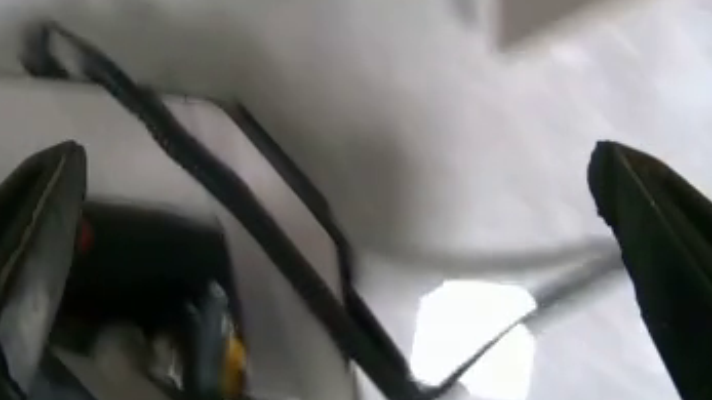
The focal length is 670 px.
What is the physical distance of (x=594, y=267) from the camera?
2.608ft

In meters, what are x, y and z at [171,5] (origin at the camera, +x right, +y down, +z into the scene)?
(-0.224, -0.236, 0.784)

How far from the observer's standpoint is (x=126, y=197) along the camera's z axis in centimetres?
52.0

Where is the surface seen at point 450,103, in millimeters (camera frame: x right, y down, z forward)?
(107, -112, 787)

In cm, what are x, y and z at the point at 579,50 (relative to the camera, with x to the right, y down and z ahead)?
(25.0, -17.0, 77.7)

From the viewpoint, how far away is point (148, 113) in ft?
1.725

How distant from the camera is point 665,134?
77.9 centimetres

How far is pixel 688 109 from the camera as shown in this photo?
77.7cm

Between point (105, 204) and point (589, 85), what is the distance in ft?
1.796

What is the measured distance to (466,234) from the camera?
796 millimetres

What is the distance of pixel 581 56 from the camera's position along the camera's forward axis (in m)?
0.778

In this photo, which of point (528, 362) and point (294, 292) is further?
point (528, 362)

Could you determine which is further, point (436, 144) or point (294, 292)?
point (436, 144)

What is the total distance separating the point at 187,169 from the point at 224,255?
0.075 meters

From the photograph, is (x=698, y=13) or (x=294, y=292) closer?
(x=294, y=292)

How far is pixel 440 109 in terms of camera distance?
787mm

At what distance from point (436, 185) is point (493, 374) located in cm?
23.2

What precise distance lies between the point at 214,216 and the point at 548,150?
0.426 meters

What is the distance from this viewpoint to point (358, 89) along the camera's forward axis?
2.588 feet

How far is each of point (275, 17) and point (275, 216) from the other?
33.6 centimetres

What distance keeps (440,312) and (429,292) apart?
0.027 meters
